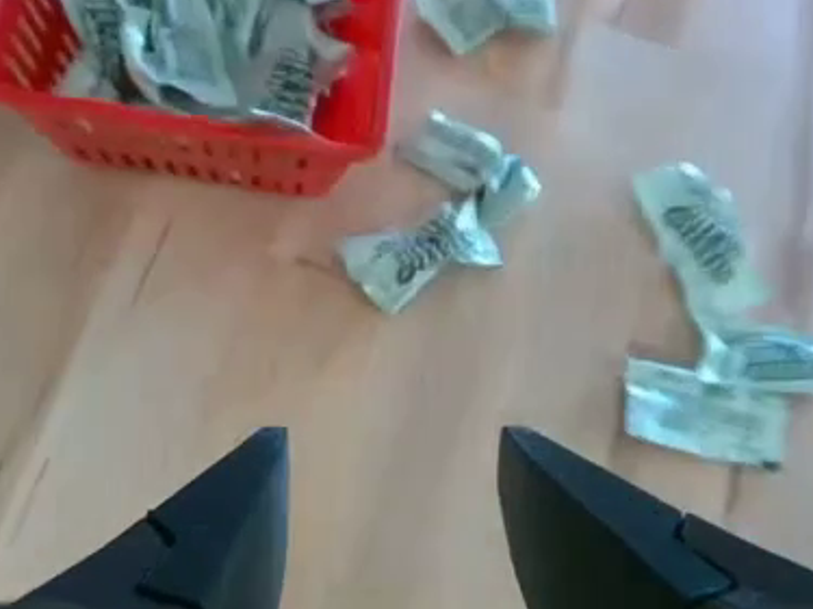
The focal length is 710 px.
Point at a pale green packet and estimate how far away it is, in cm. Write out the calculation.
Location: (686, 204)
Edge pixels: (668, 165), (740, 315)
Size in pixels = √((740 - 668)² + (315 - 165)²) = 166 px
Physical size ≈ 6.2 cm
Distance from the camera = focal length × physical size / size in pixels = 710 × 6.2 / 166 = 26.5 cm
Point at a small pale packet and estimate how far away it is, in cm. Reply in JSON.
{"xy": [759, 358], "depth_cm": 24.6}
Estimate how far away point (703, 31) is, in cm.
29.0
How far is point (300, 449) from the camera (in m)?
0.225
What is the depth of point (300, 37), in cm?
23.0
